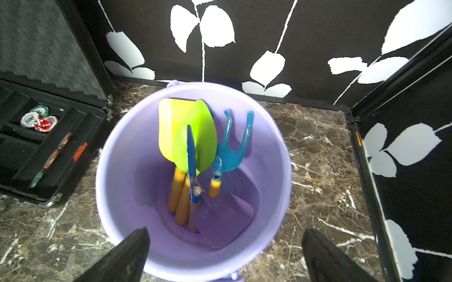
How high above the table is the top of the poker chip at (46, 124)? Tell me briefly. It reaches 3 centimeters.
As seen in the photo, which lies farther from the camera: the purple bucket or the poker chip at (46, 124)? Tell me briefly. Looks like the poker chip.
